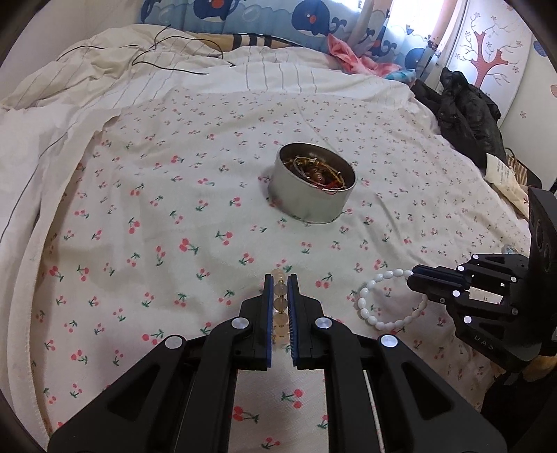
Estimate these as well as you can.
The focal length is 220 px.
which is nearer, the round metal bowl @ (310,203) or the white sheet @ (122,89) The round metal bowl.
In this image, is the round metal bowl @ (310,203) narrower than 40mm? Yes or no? No.
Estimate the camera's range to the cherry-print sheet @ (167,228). Approx. 0.181m.
